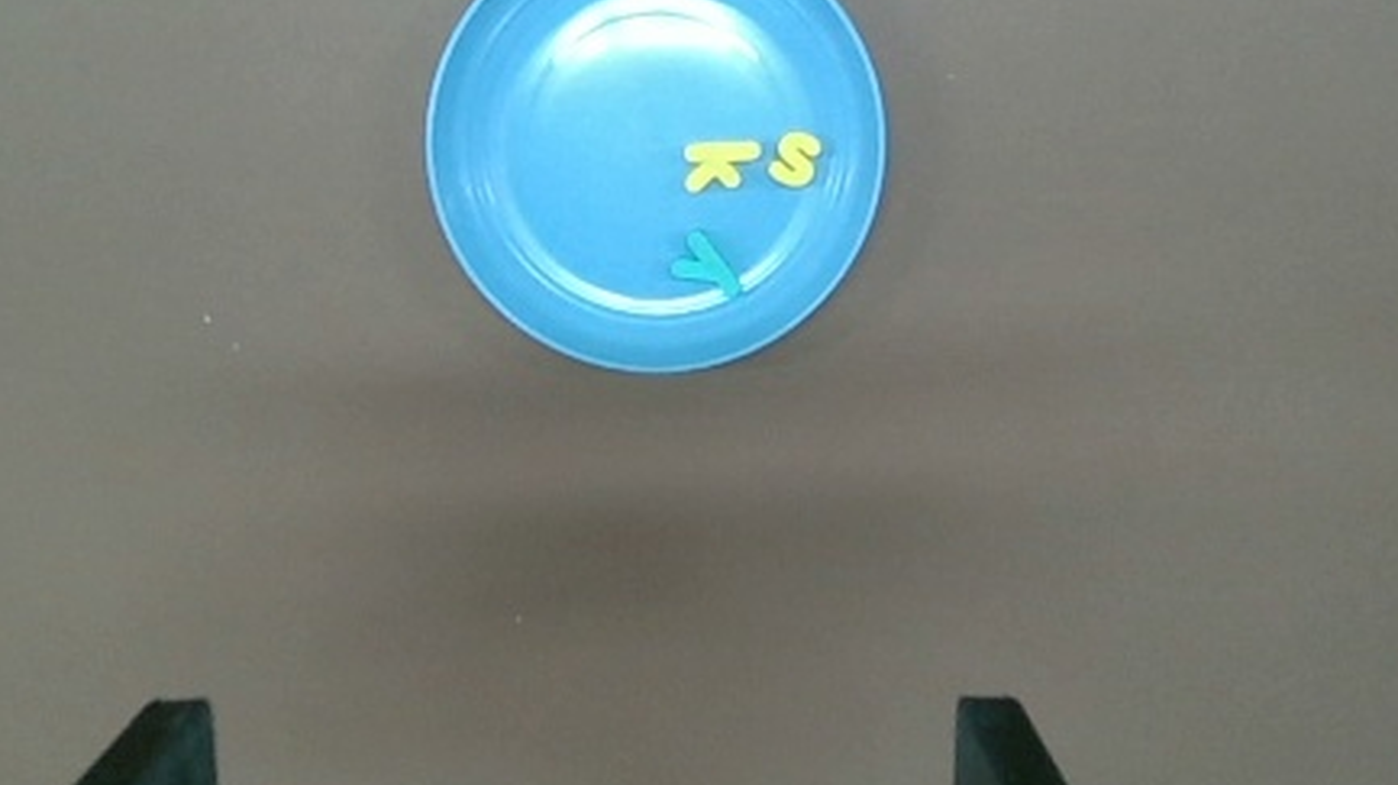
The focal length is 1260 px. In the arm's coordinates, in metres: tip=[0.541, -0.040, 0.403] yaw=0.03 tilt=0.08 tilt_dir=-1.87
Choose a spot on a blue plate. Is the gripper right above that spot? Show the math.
Blue plate: at (653, 101)
Going straight down, the gripper lands at: (669, 246)
Error right in the image ~ -0.006 m
Error up in the image ~ 0.064 m
Image right, in the arm's axes = (cos(yaw), sin(yaw)) = (cos(0.03), sin(0.03)) = (1.000, 0.030)
Image up, in the arm's axes = (-sin(yaw), cos(yaw)) = (-0.030, 1.000)
Move = error right * image right + error up * image up = -0.006 * (1.000, 0.030) + 0.064 * (-0.030, 1.000) = (-0.008, 0.064) m
Goal = tip + move = (0.541, -0.040) + (-0.008, 0.064) = (0.533, 0.024) m
Length of the move = sqrt((-0.008)**2 + 0.064**2) = 0.064 m
Lined up (within 0.02 m)? 0.064 >= 0.02, so no
